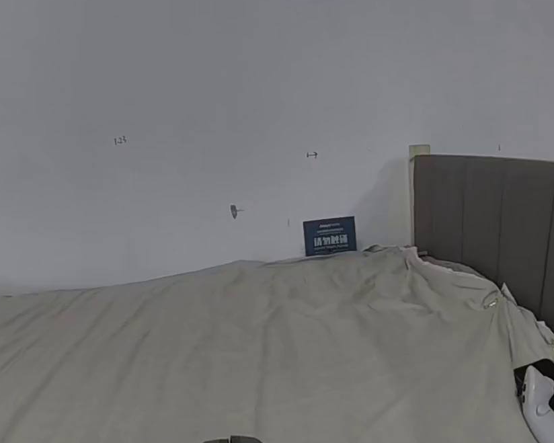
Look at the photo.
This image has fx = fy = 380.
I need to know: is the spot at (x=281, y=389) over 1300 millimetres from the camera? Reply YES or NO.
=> NO
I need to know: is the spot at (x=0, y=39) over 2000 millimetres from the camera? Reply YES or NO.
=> NO
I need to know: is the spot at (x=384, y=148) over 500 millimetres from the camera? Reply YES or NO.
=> YES
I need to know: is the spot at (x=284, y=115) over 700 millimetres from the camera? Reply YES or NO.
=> YES
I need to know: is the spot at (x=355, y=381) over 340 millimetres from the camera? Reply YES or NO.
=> YES
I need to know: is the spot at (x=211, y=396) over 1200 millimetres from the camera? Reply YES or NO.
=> NO
